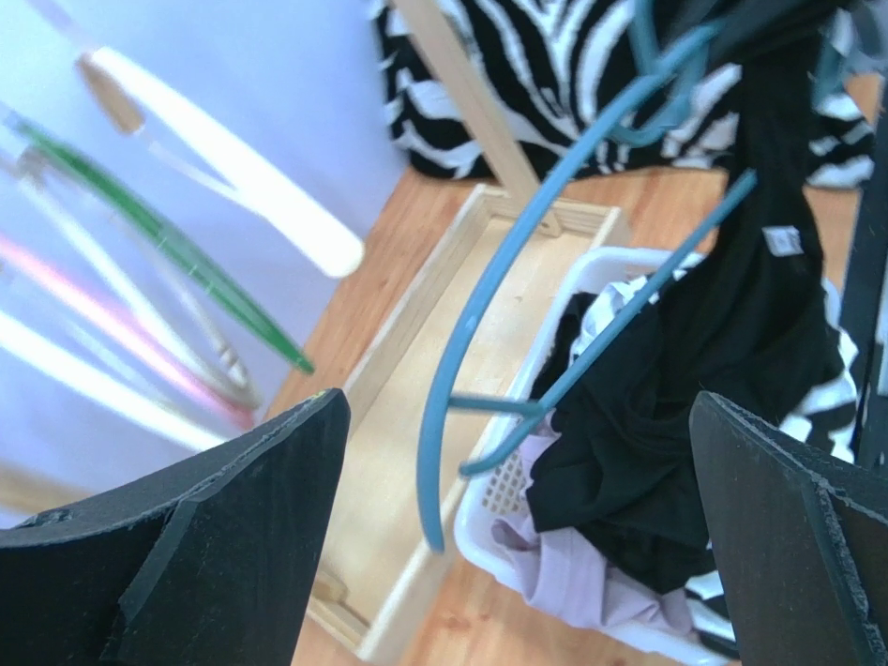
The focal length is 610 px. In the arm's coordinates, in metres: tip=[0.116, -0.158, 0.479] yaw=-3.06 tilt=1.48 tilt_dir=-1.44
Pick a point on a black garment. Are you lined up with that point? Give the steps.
Black garment: at (732, 339)
Spot straight below the gripper: (738, 646)
Gap right in the image ≈ 0.049 m
Gap up in the image ≈ 0.170 m
Image right, in the arm's axes = (cos(yaw), sin(yaw)) = (cos(-3.06), sin(-3.06)) = (-0.997, -0.082)
Image up, in the arm's axes = (-sin(yaw), cos(yaw)) = (0.082, -0.997)
Move = gap right * image right + gap up * image up = 0.049 * (-0.997, -0.082) + 0.170 * (0.082, -0.997) = (-0.035, -0.174) m
Goal = tip + move = (0.116, -0.158) + (-0.035, -0.174) = (0.081, -0.332) m
Distance to move = sqrt((-0.035)^2 + (-0.174)^2) = 0.177 m
Lined up (within 0.02 m)? 0.177 >= 0.02, so no
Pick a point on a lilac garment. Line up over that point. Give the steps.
Lilac garment: at (574, 587)
Spot straight below the gripper: (738, 646)
Gap right in the image ≈ -0.100 m
Gap up in the image ≈ 0.030 m
Image right, in the arm's axes = (cos(yaw), sin(yaw)) = (cos(-3.06), sin(-3.06)) = (-0.997, -0.082)
Image up, in the arm's axes = (-sin(yaw), cos(yaw)) = (0.082, -0.997)
Move = gap right * image right + gap up * image up = -0.100 * (-0.997, -0.082) + 0.030 * (0.082, -0.997) = (0.102, -0.022) m
Goal = tip + move = (0.116, -0.158) + (0.102, -0.022) = (0.218, -0.180) m
Distance to move = sqrt(0.102^2 + (-0.022)^2) = 0.104 m
Already lined up (within 0.02 m)? 0.104 >= 0.02, so no
